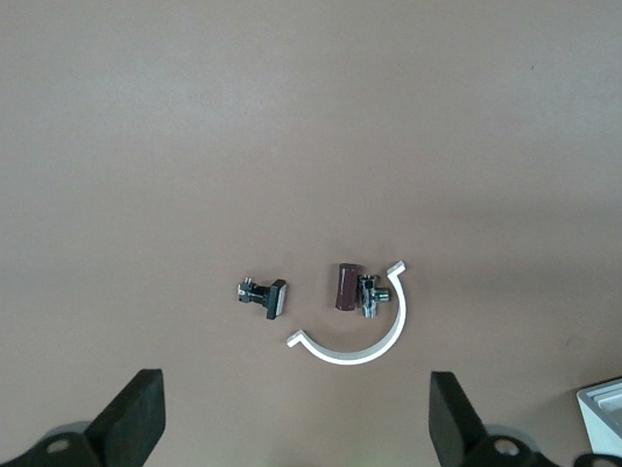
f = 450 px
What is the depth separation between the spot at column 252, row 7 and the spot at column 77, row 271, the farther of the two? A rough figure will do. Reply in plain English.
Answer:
The spot at column 77, row 271 is 87 mm farther back.
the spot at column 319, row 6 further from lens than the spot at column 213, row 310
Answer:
No
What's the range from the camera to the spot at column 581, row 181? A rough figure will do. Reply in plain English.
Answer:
589 mm, roughly.
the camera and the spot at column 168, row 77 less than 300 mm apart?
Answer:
No
